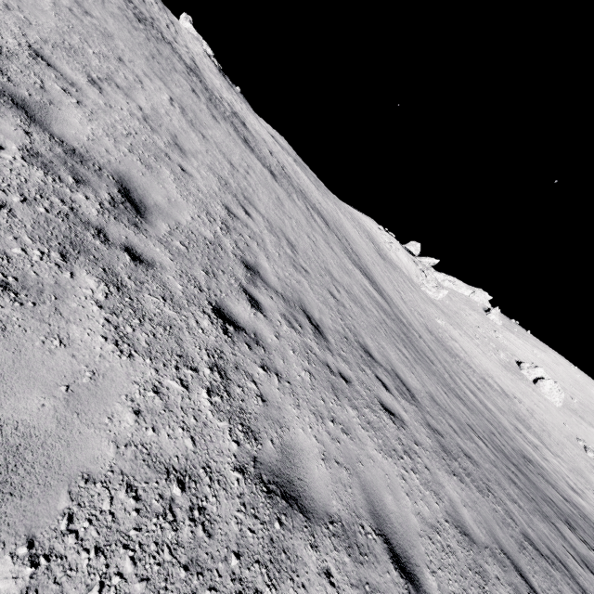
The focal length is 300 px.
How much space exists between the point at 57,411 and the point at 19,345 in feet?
1.77

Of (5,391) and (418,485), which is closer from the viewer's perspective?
(5,391)

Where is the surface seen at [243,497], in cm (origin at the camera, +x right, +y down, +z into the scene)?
(-44, 166, 245)

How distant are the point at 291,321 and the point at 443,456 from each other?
15.6 feet

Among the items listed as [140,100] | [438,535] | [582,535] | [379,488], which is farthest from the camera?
[582,535]

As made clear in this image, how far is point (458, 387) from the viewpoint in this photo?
59.5 ft

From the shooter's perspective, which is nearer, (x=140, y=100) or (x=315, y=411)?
(x=315, y=411)

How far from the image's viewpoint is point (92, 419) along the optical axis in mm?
2037

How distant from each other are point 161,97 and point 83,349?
32.0 feet

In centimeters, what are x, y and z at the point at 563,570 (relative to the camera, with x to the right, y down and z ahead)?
(665, 681, 740)

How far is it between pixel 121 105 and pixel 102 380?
6.92 m

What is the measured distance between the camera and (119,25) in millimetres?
10734

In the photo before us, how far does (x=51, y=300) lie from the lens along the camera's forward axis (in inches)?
95.0

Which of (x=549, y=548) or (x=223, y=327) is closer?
(x=223, y=327)

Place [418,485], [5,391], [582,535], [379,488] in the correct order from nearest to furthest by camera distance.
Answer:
[5,391]
[379,488]
[418,485]
[582,535]

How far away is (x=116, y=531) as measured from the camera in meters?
1.73

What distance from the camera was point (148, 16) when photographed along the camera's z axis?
707 inches

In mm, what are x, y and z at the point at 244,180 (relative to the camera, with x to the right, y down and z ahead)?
(-1861, -4133, 10539)

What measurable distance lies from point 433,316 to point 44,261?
1686 inches

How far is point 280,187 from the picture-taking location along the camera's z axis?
49.6 ft

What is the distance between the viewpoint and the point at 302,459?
3266mm

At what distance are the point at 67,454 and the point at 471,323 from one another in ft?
200

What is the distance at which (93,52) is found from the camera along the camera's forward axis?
7336mm
